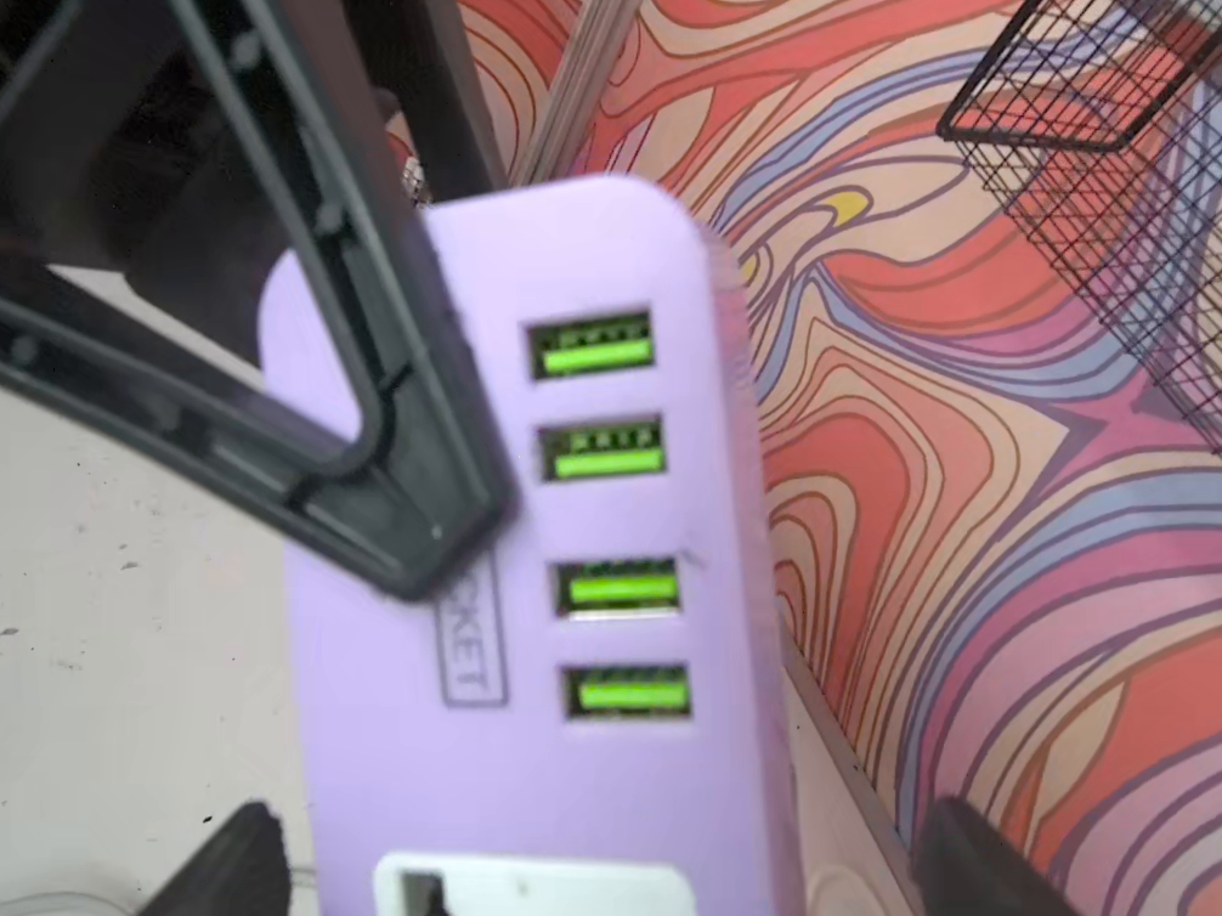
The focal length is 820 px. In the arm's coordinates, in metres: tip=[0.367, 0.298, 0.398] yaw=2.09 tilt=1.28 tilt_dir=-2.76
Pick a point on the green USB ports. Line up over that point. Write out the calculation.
Green USB ports: pixel (609, 588)
Going straight down, the gripper lands at: (598, 848)
Gap right in the image ≈ -0.013 m
Gap up in the image ≈ 0.014 m
Image right, in the arm's axes = (cos(yaw), sin(yaw)) = (cos(2.09), sin(2.09)) = (-0.496, 0.868)
Image up, in the arm's axes = (-sin(yaw), cos(yaw)) = (-0.868, -0.496)
Move = gap right × image right + gap up × image up = -0.013 × (-0.496, 0.868) + 0.014 × (-0.868, -0.496) = (-0.006, -0.018) m
New position = tip + move = (0.367, 0.298) + (-0.006, -0.018) = (0.361, 0.280) m
Length of the move = √((-0.006)² + (-0.018)²) = 0.019 m
Lined up to begin with (within 0.02 m)? 0.019 < 0.02, so yes
